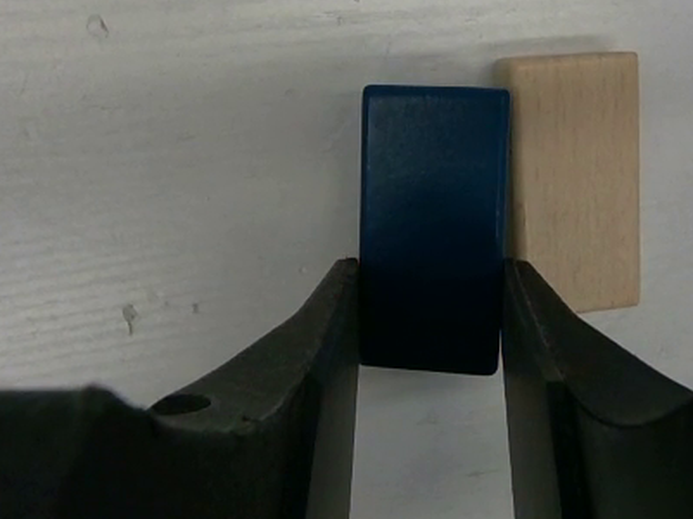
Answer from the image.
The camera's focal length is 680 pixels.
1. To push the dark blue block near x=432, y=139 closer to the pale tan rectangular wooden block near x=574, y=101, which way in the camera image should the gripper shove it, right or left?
right
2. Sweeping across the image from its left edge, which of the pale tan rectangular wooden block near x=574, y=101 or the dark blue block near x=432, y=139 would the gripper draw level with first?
the dark blue block
